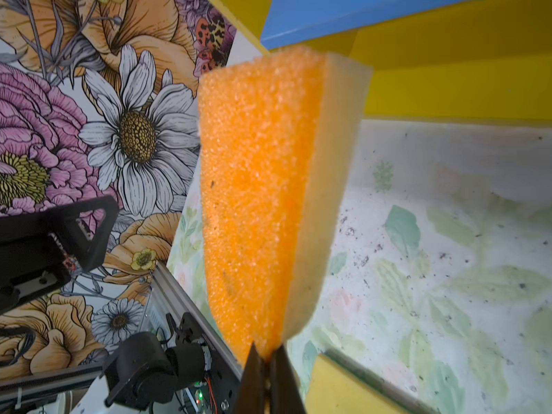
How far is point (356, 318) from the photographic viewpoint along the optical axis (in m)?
0.253

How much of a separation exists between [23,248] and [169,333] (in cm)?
38.4

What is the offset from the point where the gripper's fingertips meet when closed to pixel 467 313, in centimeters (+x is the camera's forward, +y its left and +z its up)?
(10.5, -16.6, -2.9)

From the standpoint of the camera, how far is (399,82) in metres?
0.268

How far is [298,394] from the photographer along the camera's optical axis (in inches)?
2.41

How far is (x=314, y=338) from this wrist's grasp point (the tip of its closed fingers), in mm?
217

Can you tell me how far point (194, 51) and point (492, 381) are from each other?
2.343ft

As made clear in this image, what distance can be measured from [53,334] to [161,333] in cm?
24.6

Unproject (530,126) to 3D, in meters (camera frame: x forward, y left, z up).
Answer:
(0.199, -0.205, 0.061)

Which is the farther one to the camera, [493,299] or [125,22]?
[125,22]

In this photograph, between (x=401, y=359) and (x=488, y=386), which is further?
(x=401, y=359)

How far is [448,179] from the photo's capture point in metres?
0.227

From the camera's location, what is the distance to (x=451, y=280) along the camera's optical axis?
20.9cm

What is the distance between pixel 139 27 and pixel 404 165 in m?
0.567

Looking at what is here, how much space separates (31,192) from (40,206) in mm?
28

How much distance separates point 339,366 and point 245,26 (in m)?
0.325

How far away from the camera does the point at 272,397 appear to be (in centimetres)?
6.3

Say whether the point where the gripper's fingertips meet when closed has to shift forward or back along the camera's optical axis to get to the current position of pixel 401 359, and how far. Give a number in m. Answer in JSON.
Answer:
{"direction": "forward", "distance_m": 0.128}

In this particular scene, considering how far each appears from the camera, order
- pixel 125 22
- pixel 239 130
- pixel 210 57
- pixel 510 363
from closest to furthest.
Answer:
pixel 239 130 < pixel 510 363 < pixel 125 22 < pixel 210 57

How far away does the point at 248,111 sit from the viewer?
7.9cm

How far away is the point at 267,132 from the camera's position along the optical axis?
71mm

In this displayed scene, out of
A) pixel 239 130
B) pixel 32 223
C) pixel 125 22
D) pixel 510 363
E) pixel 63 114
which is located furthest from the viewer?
pixel 125 22

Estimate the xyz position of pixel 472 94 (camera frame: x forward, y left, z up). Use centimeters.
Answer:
(22.1, -17.7, 9.4)

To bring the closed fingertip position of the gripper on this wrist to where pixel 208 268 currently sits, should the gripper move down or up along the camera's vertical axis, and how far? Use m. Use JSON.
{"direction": "up", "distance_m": 0.024}

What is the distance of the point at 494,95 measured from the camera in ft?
0.693

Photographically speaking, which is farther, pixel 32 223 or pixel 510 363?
pixel 32 223

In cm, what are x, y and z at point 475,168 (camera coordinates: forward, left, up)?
(21.7, -17.8, 3.2)
